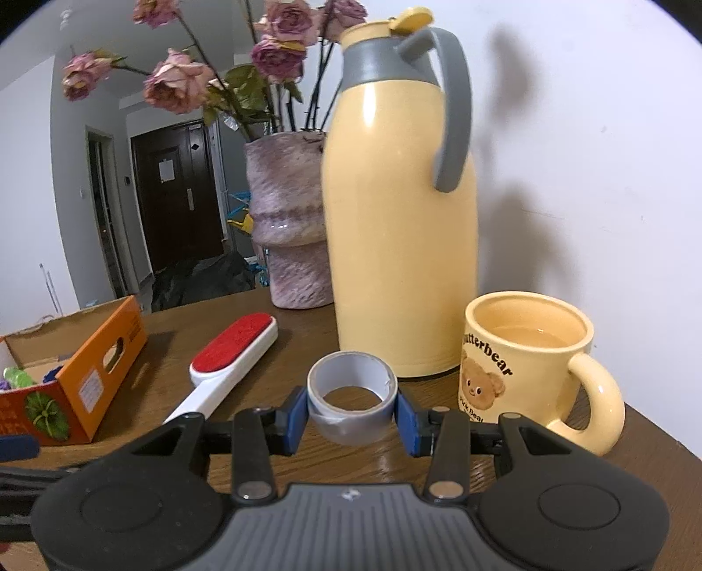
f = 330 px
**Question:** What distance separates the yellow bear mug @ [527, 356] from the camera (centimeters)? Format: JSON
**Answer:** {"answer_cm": 17.0}

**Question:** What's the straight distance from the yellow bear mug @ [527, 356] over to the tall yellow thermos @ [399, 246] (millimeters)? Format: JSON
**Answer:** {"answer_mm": 122}

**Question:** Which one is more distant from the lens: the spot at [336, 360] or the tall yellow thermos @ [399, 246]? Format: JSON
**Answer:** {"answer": "tall yellow thermos @ [399, 246]"}

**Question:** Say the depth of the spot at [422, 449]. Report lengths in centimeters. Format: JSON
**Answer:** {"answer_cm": 9.6}

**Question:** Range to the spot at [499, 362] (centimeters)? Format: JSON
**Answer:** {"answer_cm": 18.3}

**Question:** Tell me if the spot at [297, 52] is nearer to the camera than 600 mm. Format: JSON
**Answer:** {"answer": true}

